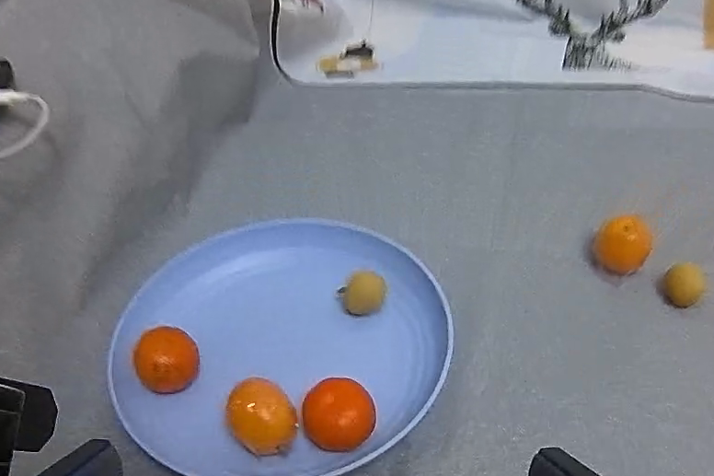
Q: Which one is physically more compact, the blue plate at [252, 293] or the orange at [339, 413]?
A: orange
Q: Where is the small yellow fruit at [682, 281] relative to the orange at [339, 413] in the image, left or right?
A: right
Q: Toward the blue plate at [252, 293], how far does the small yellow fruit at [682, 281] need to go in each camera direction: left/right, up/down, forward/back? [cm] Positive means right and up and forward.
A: (-26.7, -0.7, +4.7)
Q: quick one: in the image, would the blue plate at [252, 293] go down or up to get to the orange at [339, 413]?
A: down
